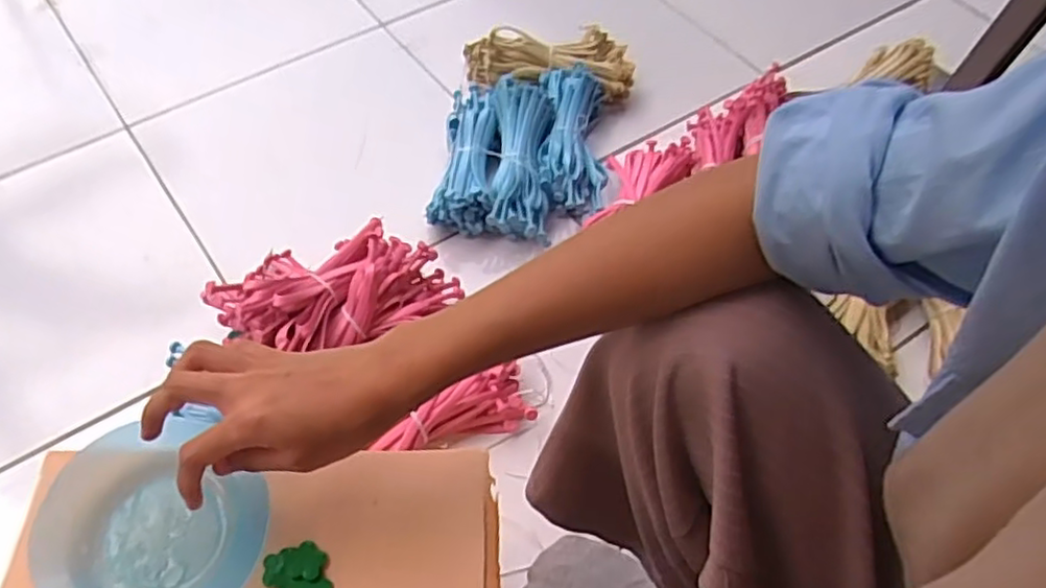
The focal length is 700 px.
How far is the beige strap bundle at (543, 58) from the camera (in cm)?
96.6
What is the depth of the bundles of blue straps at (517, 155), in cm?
87.6
